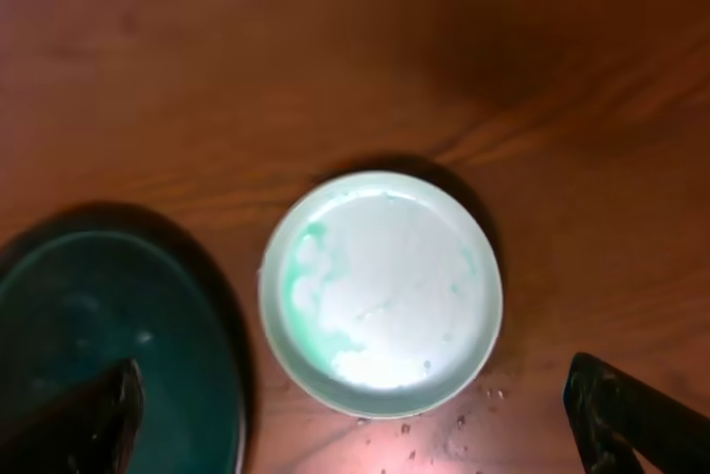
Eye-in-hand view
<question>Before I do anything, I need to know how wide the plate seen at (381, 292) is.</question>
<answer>Roughly 18.9 centimeters</answer>
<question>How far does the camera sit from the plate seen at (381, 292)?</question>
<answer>Roughly 34.3 centimeters</answer>
